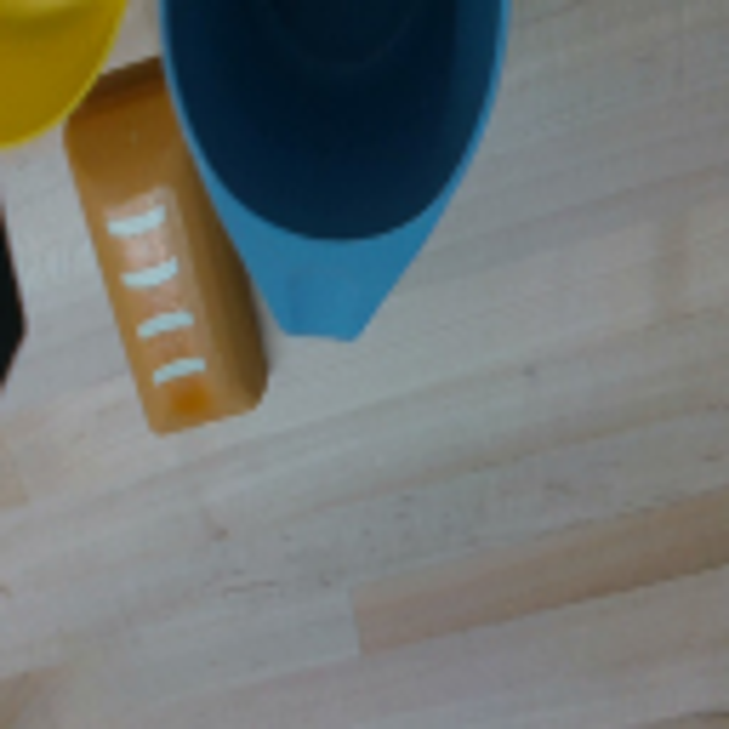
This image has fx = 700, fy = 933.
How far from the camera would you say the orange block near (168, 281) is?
25.6 centimetres
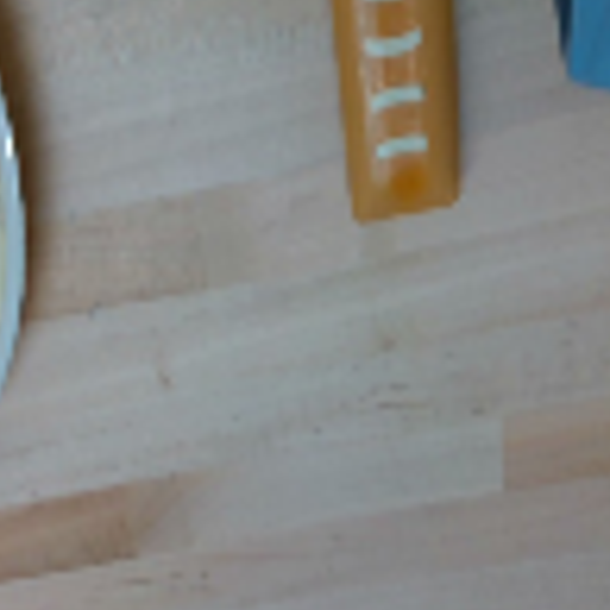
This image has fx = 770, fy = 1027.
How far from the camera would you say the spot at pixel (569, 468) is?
38.4 centimetres
